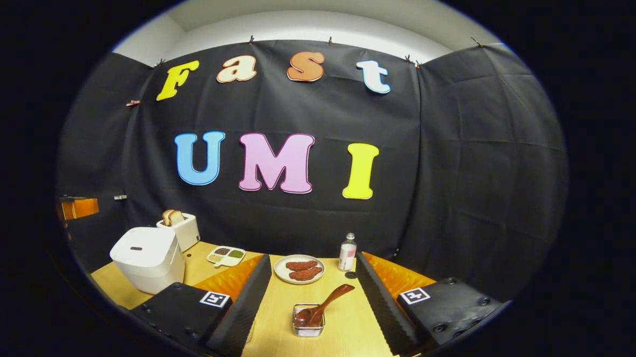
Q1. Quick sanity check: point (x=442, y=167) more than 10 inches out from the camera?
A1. Yes

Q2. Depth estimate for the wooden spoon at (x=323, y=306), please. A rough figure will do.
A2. Looks like 12 inches.

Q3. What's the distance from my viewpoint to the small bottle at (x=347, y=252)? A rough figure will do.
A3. It's 24 inches away.

